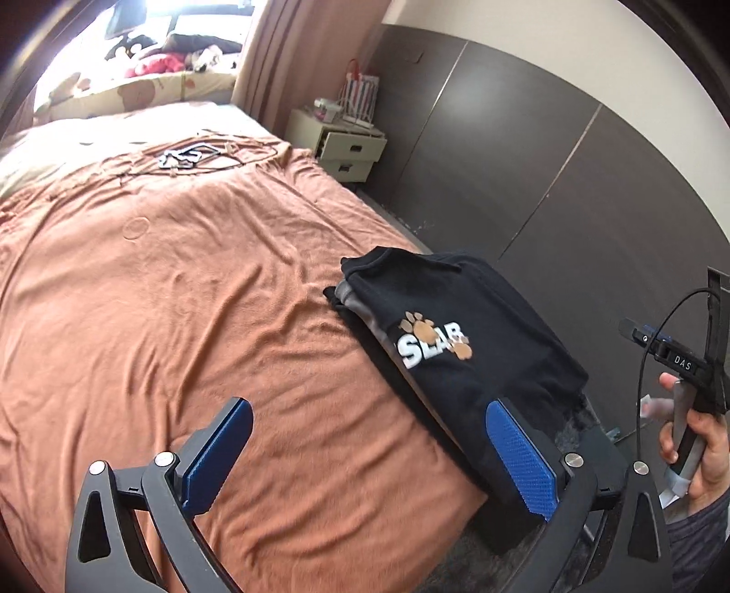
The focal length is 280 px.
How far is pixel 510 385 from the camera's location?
1.026 feet

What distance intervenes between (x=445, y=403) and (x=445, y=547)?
18.0 cm

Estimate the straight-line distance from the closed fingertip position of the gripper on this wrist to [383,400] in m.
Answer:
0.210

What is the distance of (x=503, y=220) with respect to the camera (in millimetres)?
1113

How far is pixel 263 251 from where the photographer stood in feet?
1.381

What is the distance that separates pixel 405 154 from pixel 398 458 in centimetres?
149.1

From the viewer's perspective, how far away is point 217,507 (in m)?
0.189

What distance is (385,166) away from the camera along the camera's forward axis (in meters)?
1.465

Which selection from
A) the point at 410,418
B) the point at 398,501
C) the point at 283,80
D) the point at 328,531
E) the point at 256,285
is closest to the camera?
the point at 328,531

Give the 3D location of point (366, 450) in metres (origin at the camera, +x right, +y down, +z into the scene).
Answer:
(-0.004, 0.146, 0.283)

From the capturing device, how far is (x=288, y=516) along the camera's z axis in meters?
0.210

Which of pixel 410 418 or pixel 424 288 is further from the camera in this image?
pixel 424 288

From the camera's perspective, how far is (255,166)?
1.720 ft

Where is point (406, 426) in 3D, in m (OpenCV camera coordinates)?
(0.044, 0.132, 0.318)

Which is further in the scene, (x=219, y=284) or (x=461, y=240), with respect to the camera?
(x=461, y=240)

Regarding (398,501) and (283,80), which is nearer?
(398,501)

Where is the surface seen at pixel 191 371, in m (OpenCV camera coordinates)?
(-0.199, 0.061, 0.264)

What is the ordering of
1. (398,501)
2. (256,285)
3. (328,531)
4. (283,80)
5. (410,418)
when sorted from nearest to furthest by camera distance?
(328,531) < (398,501) < (410,418) < (256,285) < (283,80)

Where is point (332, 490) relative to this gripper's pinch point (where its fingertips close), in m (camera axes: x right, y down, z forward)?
(-0.037, 0.140, 0.111)

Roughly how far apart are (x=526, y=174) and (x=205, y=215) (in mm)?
1172

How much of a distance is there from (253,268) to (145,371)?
0.219 metres

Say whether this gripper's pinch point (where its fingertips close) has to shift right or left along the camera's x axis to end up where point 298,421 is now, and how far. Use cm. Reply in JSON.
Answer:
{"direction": "left", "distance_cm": 7.6}

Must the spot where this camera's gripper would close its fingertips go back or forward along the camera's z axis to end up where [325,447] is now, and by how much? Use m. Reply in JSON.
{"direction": "forward", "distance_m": 0.139}

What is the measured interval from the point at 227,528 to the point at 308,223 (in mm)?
478

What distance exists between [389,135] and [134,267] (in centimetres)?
148.3

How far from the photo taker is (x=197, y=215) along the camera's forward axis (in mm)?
406

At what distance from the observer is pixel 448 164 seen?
1196mm
